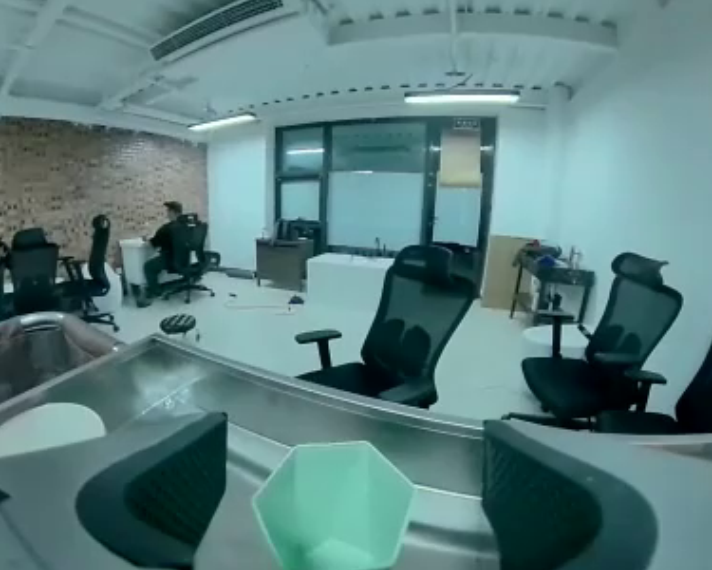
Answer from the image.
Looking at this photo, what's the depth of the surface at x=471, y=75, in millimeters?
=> 2843 mm
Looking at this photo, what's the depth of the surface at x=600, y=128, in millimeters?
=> 1988 mm
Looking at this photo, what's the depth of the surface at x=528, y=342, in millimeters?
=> 1859 mm
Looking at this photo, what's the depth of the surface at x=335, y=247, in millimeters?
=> 4600 mm
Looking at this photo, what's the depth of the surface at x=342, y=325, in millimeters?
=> 3158 mm
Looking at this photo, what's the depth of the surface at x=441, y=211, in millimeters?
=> 3960 mm
